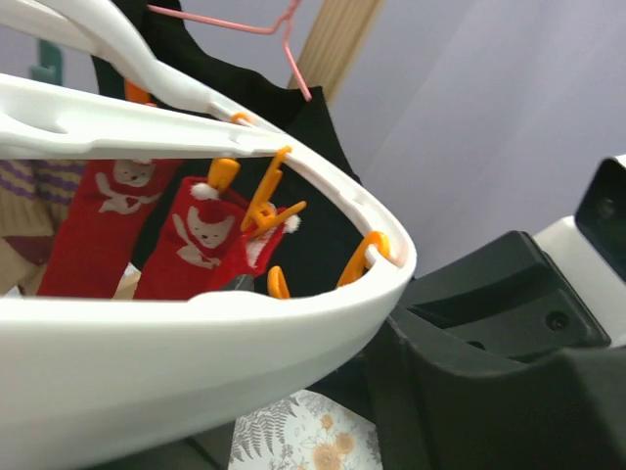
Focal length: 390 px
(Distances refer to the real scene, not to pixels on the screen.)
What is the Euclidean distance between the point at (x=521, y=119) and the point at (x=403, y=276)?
0.737 m
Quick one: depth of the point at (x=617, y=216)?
0.146 m
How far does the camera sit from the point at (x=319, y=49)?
0.344 m
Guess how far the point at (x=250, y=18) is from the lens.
0.547 m
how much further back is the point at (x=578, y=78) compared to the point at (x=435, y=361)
0.554 m
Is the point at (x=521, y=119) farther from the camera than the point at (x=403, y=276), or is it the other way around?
the point at (x=521, y=119)
